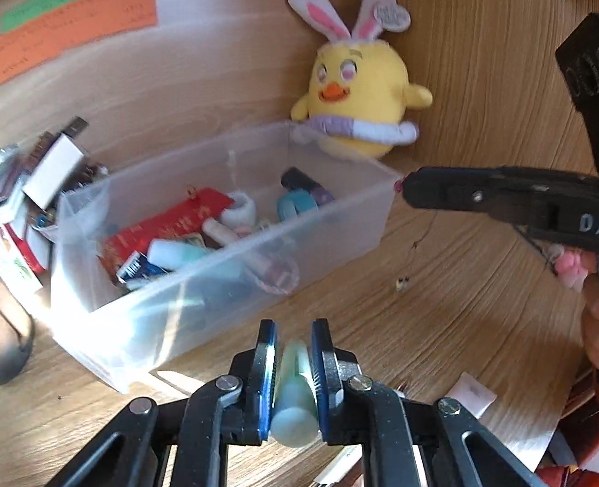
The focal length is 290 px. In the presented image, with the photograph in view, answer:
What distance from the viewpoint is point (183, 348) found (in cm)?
17.5

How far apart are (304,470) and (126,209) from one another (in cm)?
26.4

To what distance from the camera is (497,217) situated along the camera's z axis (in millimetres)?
103

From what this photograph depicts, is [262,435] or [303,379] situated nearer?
[262,435]

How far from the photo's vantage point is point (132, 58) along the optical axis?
0.795 ft

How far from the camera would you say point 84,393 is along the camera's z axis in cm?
14.2

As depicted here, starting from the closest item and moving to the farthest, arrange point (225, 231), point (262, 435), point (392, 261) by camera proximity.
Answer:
point (262, 435) < point (225, 231) < point (392, 261)

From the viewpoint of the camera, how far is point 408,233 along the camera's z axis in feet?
0.925

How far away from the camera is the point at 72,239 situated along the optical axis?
0.186 metres

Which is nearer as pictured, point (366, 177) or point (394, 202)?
point (366, 177)

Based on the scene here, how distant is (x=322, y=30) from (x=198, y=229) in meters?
0.339

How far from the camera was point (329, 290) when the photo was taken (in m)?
0.227

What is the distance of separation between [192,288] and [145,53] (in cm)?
30.0

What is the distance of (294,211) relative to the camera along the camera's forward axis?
0.246 meters

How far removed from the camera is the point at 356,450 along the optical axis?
0.415 feet

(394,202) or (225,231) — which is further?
(394,202)

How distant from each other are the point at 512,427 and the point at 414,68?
440 mm

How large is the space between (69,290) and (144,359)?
6.6 cm

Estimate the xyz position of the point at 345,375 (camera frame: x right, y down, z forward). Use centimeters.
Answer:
(1.5, 4.3, 8.5)

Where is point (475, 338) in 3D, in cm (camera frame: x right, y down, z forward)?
(14.3, 7.4, 18.9)

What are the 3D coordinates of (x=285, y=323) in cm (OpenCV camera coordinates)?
(-1.0, 5.8, 20.2)

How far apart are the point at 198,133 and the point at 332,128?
18.2 cm

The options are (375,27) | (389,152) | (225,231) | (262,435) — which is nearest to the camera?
(262,435)
